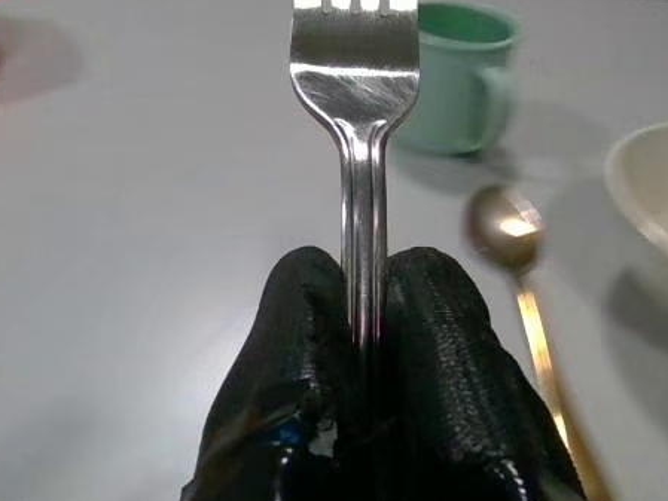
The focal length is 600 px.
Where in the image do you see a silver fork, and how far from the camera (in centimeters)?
(356, 43), 12.0 centimeters

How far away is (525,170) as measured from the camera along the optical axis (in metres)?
0.385

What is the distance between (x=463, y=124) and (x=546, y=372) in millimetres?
168

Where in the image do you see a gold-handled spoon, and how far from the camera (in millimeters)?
(516,237), 314 millimeters

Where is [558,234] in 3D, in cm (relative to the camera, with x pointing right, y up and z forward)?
(12.3, 0.9, 33.6)

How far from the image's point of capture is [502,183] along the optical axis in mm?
372

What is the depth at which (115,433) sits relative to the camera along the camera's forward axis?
0.231 m

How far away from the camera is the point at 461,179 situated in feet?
1.226

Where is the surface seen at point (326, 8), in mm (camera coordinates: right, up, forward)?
(-2, 50, 124)

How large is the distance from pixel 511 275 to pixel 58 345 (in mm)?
216

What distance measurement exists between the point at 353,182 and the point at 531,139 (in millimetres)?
344

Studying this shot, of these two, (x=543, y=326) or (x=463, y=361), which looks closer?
(x=463, y=361)

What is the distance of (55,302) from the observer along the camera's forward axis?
27.9cm

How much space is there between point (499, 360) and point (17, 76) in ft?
1.584

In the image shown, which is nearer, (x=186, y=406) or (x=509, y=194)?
(x=186, y=406)

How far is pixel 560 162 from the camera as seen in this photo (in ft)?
1.294

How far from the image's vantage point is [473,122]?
14.62 inches

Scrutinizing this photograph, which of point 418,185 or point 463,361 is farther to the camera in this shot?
point 418,185

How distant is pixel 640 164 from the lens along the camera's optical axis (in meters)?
0.294
